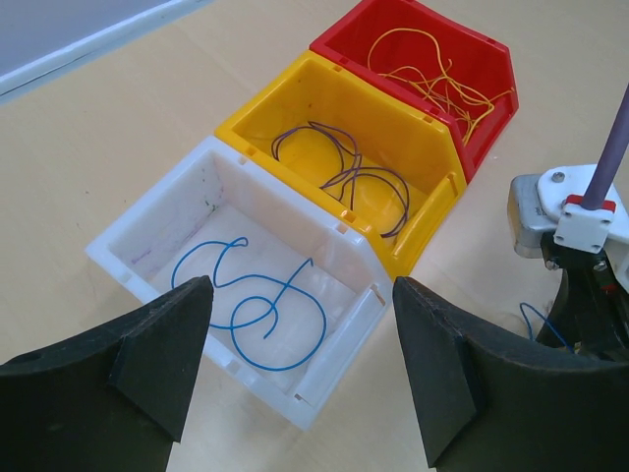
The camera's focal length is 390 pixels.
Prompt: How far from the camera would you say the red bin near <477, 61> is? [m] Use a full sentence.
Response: The range from the camera to the red bin near <477, 61> is 0.361 m.

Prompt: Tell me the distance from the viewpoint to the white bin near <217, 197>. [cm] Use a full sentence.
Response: Measured from the camera, the white bin near <217, 197> is 32.7 cm away.

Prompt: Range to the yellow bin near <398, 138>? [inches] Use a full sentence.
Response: Along the camera's viewing axis, the yellow bin near <398, 138> is 12.9 in out.

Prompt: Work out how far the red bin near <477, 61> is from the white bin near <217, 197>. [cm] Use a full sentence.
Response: The vector from the red bin near <477, 61> to the white bin near <217, 197> has a length of 27.3 cm.

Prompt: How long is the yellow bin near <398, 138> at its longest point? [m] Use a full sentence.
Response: Based on the photo, the length of the yellow bin near <398, 138> is estimated at 0.178 m.

